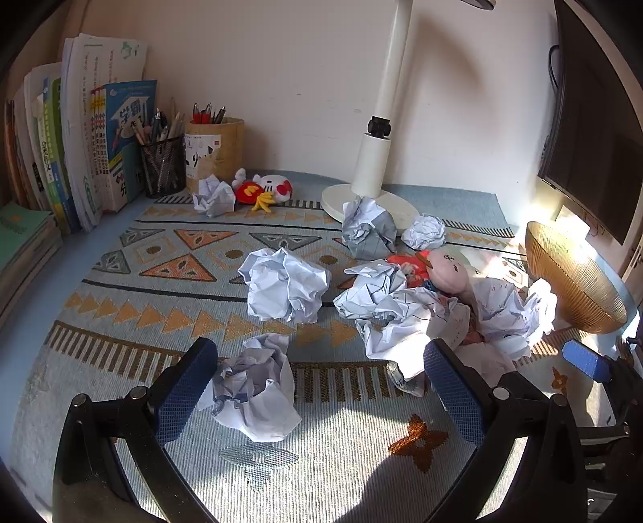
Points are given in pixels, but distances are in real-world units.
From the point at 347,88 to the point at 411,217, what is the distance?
0.793 feet

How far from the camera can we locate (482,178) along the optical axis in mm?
431

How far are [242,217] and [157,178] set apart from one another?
0.185 meters

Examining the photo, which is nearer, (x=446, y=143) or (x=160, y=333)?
(x=160, y=333)

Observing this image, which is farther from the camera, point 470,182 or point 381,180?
point 470,182

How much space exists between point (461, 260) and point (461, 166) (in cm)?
29.3

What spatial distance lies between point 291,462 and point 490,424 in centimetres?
10.6

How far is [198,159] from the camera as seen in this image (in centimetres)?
29.4

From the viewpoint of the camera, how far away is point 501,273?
254 millimetres

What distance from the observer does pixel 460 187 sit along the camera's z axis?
1.463 feet

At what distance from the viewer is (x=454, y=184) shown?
443 mm

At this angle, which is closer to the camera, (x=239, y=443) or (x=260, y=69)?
(x=239, y=443)

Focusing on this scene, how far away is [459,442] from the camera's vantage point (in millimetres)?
116

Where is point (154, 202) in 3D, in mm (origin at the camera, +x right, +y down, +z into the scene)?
(-261, -106, 320)

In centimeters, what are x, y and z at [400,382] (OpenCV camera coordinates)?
(5.5, 7.6, 14.7)

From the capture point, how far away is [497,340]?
5.52 inches

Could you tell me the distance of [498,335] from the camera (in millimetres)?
140
